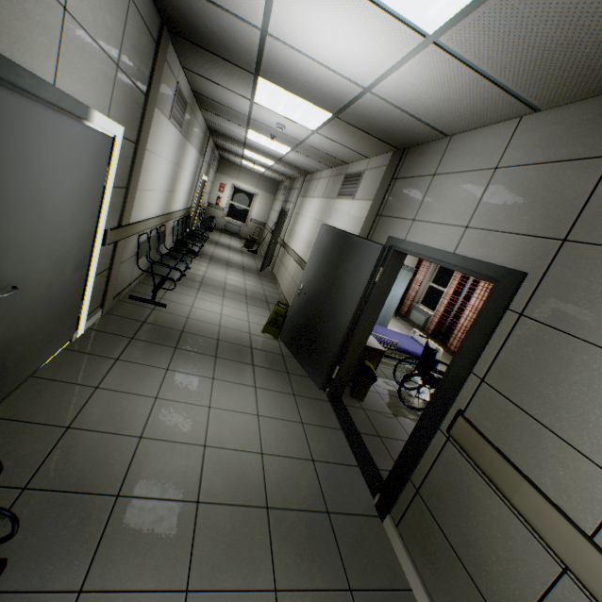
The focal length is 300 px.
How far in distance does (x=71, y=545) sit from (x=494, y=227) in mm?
3317

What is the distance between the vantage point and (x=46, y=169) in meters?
1.92

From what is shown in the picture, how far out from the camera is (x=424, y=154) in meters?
3.46

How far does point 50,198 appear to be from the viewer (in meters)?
2.05

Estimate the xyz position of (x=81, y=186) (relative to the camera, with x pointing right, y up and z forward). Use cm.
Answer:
(-175, 91, 240)

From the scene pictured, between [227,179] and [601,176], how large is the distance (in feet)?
48.7

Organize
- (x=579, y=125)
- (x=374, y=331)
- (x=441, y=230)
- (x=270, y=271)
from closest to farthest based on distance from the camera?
(x=579, y=125)
(x=441, y=230)
(x=374, y=331)
(x=270, y=271)

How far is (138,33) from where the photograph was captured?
8.58 ft

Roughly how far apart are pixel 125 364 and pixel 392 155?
4198mm

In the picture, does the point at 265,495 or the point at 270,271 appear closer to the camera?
the point at 265,495

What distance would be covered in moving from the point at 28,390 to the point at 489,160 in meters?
4.18

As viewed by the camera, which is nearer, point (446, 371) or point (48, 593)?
point (48, 593)

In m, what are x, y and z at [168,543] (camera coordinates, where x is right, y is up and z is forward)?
(-0.78, -1.43, 1.77)

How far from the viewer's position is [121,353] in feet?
10.7

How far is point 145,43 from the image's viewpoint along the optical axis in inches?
111

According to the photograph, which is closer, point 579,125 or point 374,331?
point 579,125

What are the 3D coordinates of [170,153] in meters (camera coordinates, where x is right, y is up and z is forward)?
(-2.12, 2.39, 4.90)

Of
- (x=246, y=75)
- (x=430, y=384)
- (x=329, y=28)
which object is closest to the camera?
(x=329, y=28)

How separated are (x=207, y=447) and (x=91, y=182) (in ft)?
7.99

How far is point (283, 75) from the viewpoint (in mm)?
3141

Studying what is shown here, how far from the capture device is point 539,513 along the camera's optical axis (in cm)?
148

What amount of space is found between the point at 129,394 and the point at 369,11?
3.41m

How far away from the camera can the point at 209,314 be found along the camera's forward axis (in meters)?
5.09
